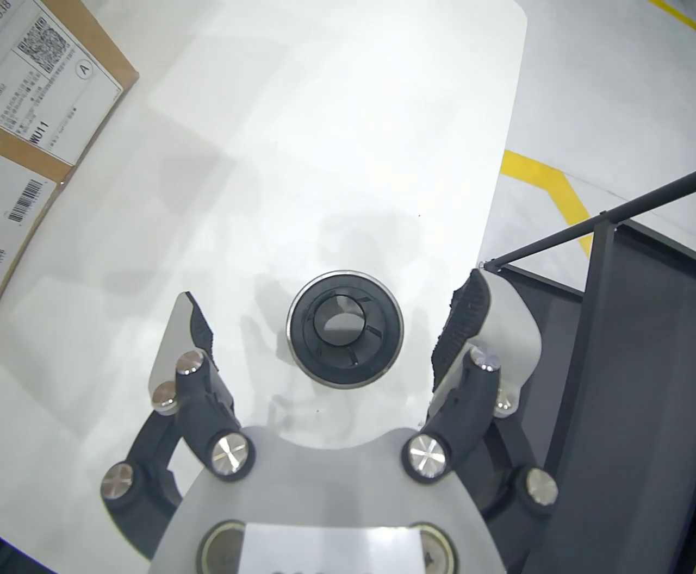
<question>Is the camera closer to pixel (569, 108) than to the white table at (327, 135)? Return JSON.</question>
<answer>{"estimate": false}</answer>
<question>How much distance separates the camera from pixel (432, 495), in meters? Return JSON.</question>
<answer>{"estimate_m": 0.052}</answer>
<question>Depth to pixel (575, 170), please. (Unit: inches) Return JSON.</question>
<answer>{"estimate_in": 34.6}</answer>
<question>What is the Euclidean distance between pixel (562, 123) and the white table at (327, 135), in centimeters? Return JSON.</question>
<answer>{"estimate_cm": 123.9}</answer>
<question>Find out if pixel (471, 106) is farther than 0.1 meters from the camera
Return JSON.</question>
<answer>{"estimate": true}</answer>
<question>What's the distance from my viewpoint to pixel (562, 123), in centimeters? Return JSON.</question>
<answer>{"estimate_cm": 91.3}</answer>
